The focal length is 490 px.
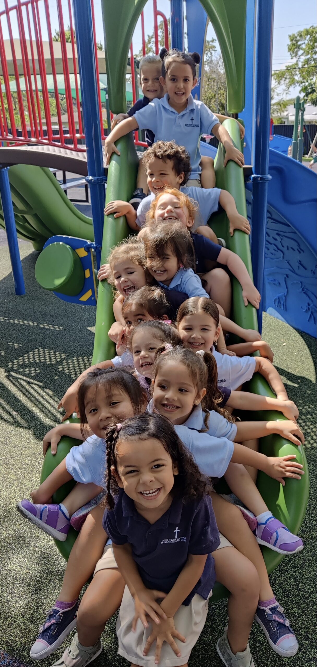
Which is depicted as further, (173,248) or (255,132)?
(255,132)

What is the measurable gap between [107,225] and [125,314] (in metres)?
0.86

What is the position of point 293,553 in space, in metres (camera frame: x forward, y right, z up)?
(1.53, 0.42, -0.69)

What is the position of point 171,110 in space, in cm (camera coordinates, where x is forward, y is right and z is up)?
(307, 8, 140)

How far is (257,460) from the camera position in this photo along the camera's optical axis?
5.32 ft

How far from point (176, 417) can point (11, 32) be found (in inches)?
144

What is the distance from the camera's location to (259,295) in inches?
93.7

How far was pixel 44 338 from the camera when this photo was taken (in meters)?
4.20

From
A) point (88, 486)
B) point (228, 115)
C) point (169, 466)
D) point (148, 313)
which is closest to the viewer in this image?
point (169, 466)

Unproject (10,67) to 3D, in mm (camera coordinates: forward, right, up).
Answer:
(8844, -2682, 4819)

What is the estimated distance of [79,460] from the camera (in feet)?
5.34

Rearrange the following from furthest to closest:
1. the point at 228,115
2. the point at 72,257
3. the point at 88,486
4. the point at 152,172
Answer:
the point at 228,115, the point at 72,257, the point at 152,172, the point at 88,486

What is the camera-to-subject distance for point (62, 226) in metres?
5.82

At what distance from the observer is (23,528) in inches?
87.7

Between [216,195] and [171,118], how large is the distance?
711 millimetres

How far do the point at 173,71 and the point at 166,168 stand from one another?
0.68 metres

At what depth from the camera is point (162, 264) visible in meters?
2.19

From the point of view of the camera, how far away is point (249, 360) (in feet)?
6.65

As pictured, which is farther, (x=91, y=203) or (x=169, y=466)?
(x=91, y=203)

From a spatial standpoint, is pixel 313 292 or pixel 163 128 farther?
pixel 313 292

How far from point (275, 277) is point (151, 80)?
1.81 m

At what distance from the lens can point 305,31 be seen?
27.0m

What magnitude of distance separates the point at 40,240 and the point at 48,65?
446cm
